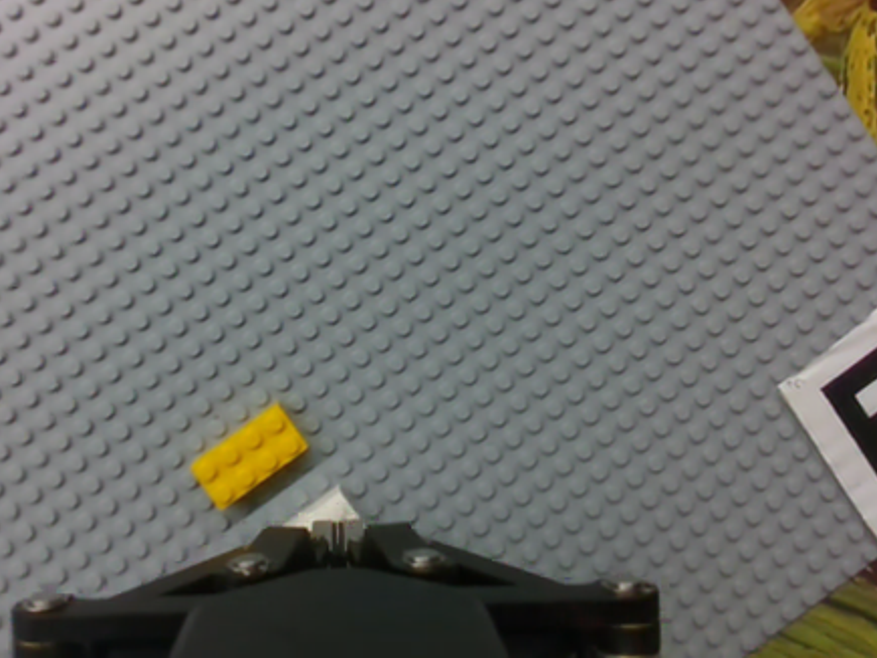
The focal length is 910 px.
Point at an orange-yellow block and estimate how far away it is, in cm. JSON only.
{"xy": [269, 443], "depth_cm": 27.0}
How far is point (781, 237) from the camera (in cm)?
28.6
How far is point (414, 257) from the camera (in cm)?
27.9
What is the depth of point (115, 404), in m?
0.276
